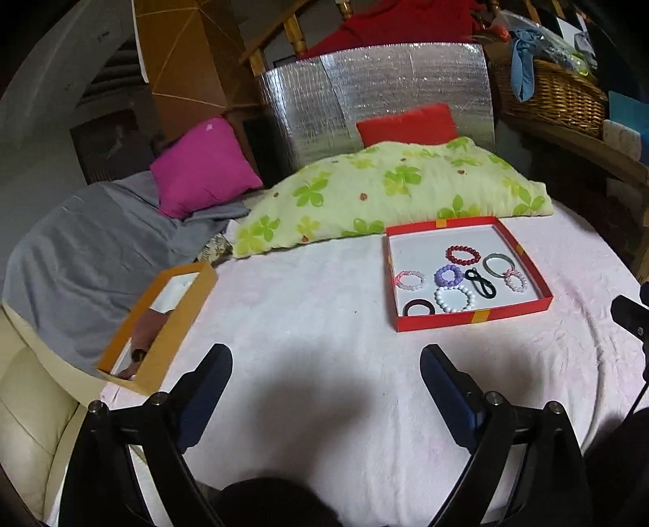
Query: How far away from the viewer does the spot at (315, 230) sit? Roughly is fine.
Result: Approximately 59cm.
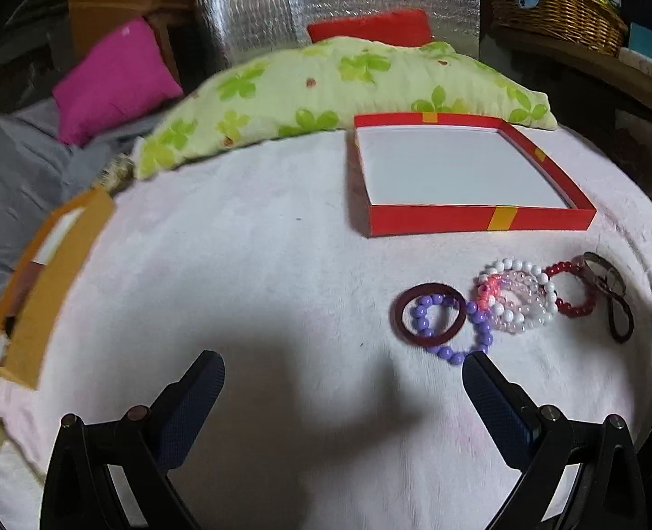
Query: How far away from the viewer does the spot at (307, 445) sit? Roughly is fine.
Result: Approximately 14cm.
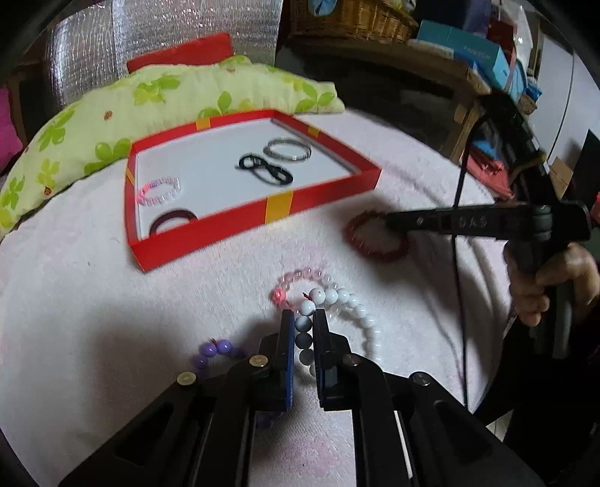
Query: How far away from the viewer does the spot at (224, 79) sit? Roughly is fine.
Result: Approximately 33cm.
